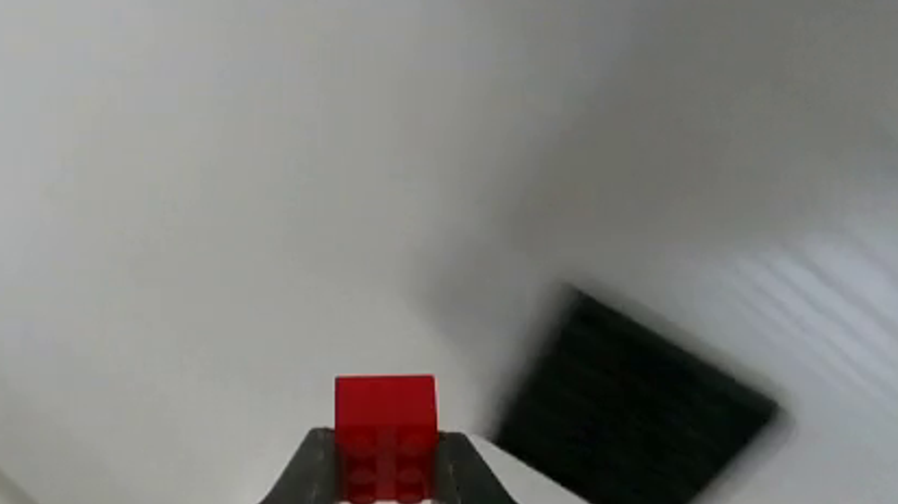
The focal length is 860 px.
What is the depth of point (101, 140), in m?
0.204
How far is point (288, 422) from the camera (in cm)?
23.1
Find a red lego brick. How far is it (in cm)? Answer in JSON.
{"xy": [388, 424], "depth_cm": 13.0}
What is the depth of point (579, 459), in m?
0.184
